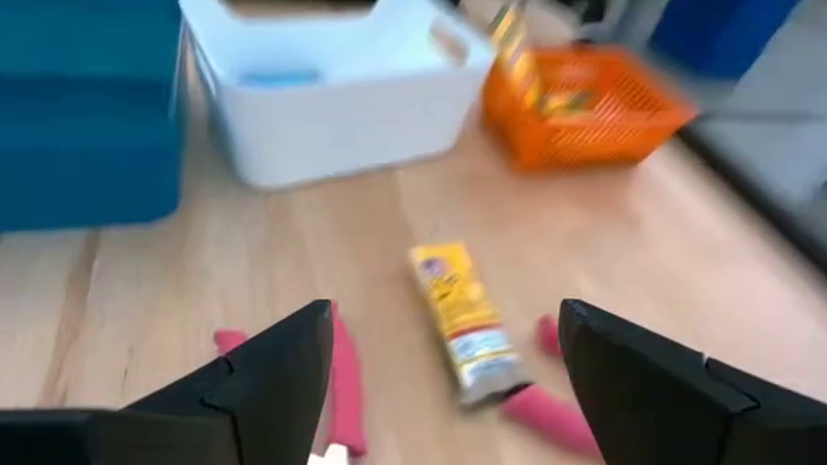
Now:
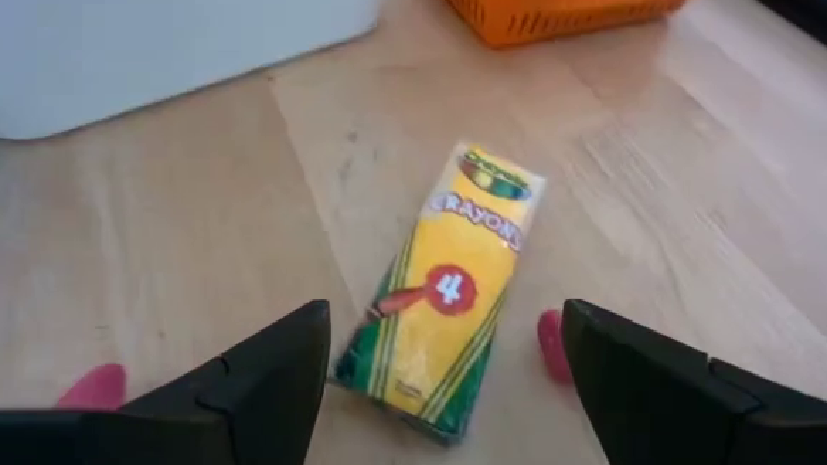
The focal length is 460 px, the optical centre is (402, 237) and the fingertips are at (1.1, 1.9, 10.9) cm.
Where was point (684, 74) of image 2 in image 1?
[639, 203]
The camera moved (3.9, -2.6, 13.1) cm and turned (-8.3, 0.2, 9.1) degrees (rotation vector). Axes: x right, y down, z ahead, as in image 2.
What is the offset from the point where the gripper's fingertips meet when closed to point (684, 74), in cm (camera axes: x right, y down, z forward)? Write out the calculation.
Same point in image 1: (639, 203)
Lens distortion: small
Without the rotation = (639, 203) rotated by (8.3, -0.2, -9.1) degrees = (630, 97)
Shift in x = 630 - 684 = -54 px
Pixels from centre = 630 - 402 = 228 px
Depth = (focal length * move right - pixels from centre * move ahead) / shift = (460 * 3.9 - 228 * 13.1) / (-54) = (1794 - 2986.8) / (-54) = -1192.8 / (-54) = 22.1 cm
Right of the camera ~ 13.7 cm
Down from the camera ~ -8.0 cm
Offset = (right, down, depth) - fingertips = (13.7, -8.0, 22.1) - (1.1, 1.9, 10.9) = (12.6, -9.9, 11.2) cm
Would closing now pinch that exact spot? no
